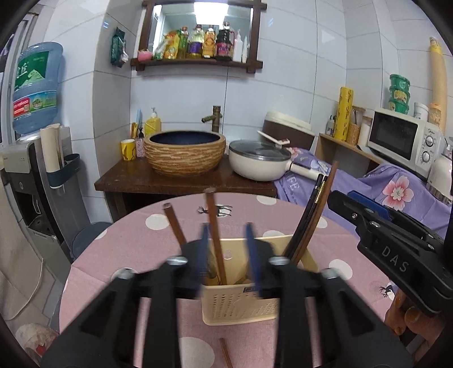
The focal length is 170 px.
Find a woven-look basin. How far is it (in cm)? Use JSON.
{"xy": [185, 154], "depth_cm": 62.8}
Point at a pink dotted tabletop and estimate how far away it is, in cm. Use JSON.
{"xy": [136, 243], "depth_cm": 36.2}
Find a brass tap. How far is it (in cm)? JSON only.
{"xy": [214, 118], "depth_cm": 89.9}
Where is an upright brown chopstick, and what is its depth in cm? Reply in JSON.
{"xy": [215, 235], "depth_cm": 12.5}
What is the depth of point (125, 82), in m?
0.755
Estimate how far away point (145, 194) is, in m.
0.775
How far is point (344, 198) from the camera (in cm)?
12.7
